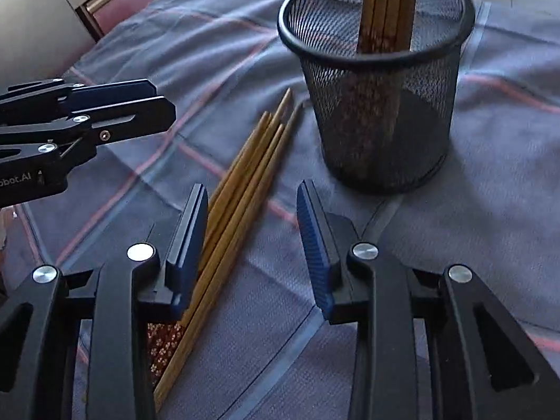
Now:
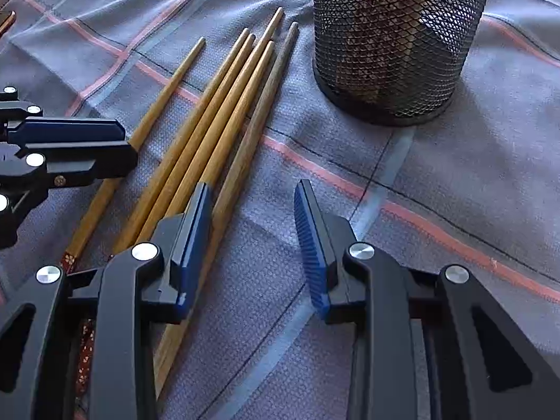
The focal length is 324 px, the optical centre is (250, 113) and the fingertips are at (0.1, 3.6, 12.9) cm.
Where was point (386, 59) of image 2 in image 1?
[371, 144]
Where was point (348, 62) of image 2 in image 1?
[343, 145]
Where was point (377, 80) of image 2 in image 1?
[365, 161]
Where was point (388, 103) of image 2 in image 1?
[376, 178]
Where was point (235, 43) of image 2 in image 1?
[256, 125]
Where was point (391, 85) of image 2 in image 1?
[375, 166]
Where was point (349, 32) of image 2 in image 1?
[342, 120]
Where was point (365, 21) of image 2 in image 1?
[354, 112]
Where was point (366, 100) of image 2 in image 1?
[358, 176]
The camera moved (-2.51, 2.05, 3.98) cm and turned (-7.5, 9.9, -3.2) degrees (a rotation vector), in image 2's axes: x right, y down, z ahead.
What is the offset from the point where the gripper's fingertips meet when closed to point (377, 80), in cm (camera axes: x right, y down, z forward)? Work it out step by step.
Match in image 1: (365, 161)
Lens distortion: small
Without the rotation = (365, 161) rotated by (7.5, -9.9, 3.2) degrees = (303, 121)
Shift in x = 303 - 377 = -74 px
Pixels from centre = 303 - 250 = 53 px
Depth = (focal length * move right - pixels from centre * move ahead) / shift = (324 * (-2.51) - 53 * 3.98) / (-74) = (-813.24 - 210.94) / (-74) = -1024.18 / (-74) = 13.8 cm
Right of the camera: about 5.7 cm
Down from the camera: about -1.5 cm
Offset = (right, down, depth) - fingertips = (5.7, -1.5, 13.8) - (0.1, 3.6, 12.9) = (5.6, -5.1, 0.9) cm
Is that point where the fingertips would close? no
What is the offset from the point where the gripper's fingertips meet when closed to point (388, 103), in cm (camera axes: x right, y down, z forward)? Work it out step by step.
Match in image 1: (376, 178)
Lens distortion: small
Without the rotation = (376, 178) rotated by (7.5, -9.9, 3.2) degrees = (311, 138)
Shift in x = 311 - 388 = -77 px
Pixels from centre = 311 - 250 = 61 px
Depth = (focal length * move right - pixels from centre * move ahead) / shift = (324 * (-2.51) - 61 * 3.98) / (-77) = (-813.24 - 242.78) / (-77) = -1056.02 / (-77) = 13.7 cm
Right of the camera: about 6.3 cm
Down from the camera: about -0.4 cm
Offset = (right, down, depth) - fingertips = (6.3, -0.4, 13.7) - (0.1, 3.6, 12.9) = (6.2, -4.0, 0.8) cm
Is that point where the fingertips would close? no
